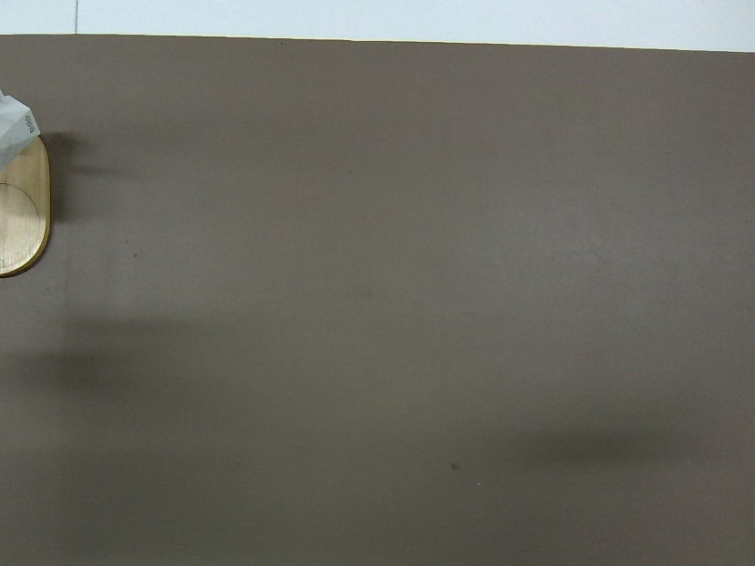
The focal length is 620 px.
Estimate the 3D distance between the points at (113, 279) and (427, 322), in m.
0.434
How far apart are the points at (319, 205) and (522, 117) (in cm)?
31.4
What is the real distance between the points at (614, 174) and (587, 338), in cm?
23.6
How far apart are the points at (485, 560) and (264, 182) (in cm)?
59.6
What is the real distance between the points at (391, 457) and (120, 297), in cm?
43.0
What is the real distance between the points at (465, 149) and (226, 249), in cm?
36.4
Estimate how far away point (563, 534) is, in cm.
83.6
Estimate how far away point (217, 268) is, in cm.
85.4
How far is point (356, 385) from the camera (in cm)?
84.3
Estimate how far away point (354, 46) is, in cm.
88.3
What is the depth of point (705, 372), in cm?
84.7
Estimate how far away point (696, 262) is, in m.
0.856
